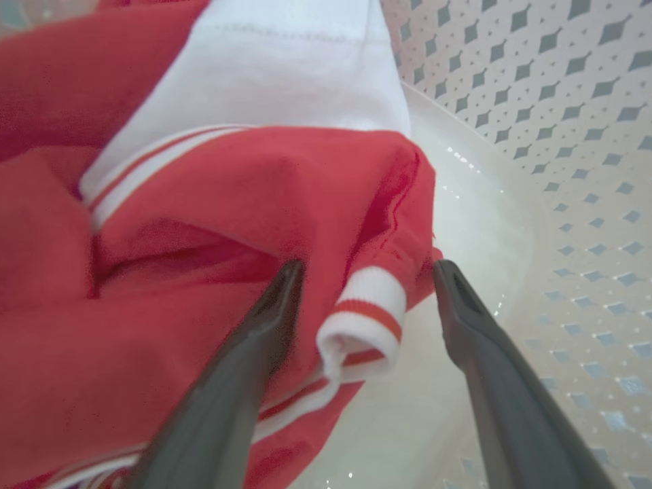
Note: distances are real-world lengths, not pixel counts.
Q1. From the spot at pixel 610,195, how far is the spot at pixel 450,244? Use a full sentence.
A1. The vector from the spot at pixel 610,195 to the spot at pixel 450,244 has a length of 2.8 in.

Q2. Guess how far the spot at pixel 377,439 is from the lens. Use a full sentence.
A2. Seen from the camera, the spot at pixel 377,439 lies at a depth of 5.8 in.

Q3. distance camera the spot at pixel 622,352
Use a full sentence.
A3. From where the picture was taken, the spot at pixel 622,352 is about 3.7 in away.

Q4. Is the spot at pixel 641,327 in excess of 2 in from the lens? True or false?
A4. true

Q5. So how far away from us is the spot at pixel 516,261 in this picture? Use a full sentence.
A5. In this image, the depth of the spot at pixel 516,261 is roughly 6.0 in.

Q6. With the spot at pixel 623,169 as zero, what's the depth of the spot at pixel 450,244? Use a full sentence.
A6. The distance from the camera to the spot at pixel 450,244 exceeds that to the spot at pixel 623,169 by 2.3 in.

Q7. depth from camera for the spot at pixel 610,195
Use a full sentence.
A7. From where the picture was taken, the spot at pixel 610,195 is about 4.4 in away.

